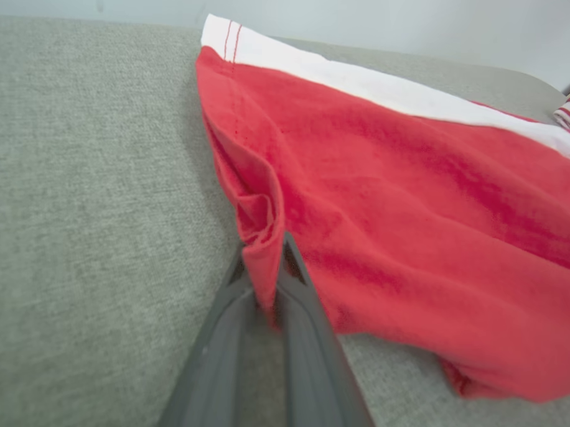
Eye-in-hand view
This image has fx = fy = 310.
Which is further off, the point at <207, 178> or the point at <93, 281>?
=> the point at <207, 178>
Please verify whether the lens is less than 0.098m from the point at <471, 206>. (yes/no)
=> no
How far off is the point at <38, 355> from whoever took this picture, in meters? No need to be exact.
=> 0.06m
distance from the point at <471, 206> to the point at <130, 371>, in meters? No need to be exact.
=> 0.15m
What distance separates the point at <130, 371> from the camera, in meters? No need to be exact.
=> 0.06m
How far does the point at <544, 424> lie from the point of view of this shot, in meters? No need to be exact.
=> 0.10m
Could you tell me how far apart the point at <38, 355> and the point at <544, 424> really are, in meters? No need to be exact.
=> 0.14m
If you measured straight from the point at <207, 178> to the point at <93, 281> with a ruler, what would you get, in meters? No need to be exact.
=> 0.05m
